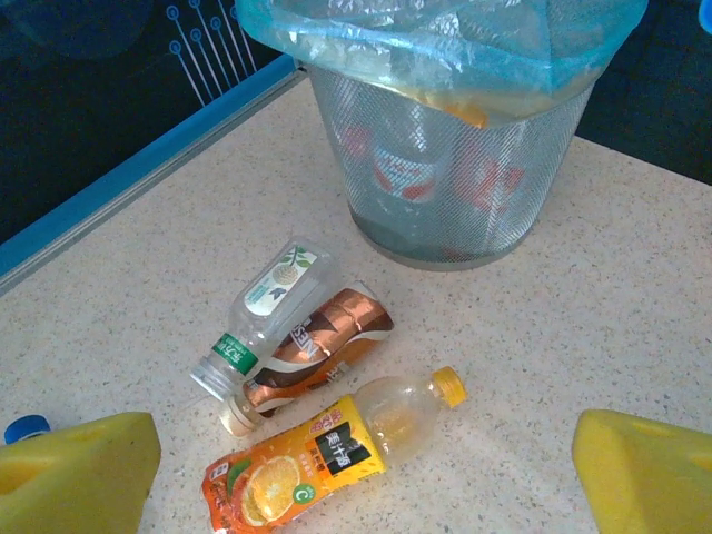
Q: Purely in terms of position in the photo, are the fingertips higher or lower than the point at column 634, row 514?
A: Higher
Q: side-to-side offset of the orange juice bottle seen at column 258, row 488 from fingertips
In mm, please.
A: Left: 70 millimeters
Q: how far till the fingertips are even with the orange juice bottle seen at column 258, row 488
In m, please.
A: 0.132 meters
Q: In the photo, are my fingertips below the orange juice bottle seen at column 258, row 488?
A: No
